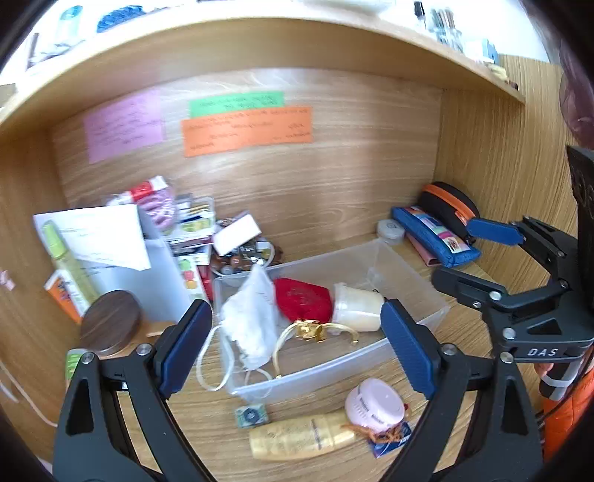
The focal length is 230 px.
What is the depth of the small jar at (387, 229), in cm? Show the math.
True span ≈ 6.8 cm
Edges: (376, 223), (403, 239)
Apparent span = sqrt((403 - 376)^2 + (239 - 223)^2) = 31 px
Distance = focal length * true span / apparent span = 230 * 6.8 / 31 = 50.5 cm
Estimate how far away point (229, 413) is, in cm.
19.7
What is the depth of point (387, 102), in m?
0.357
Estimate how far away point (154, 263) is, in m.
0.247
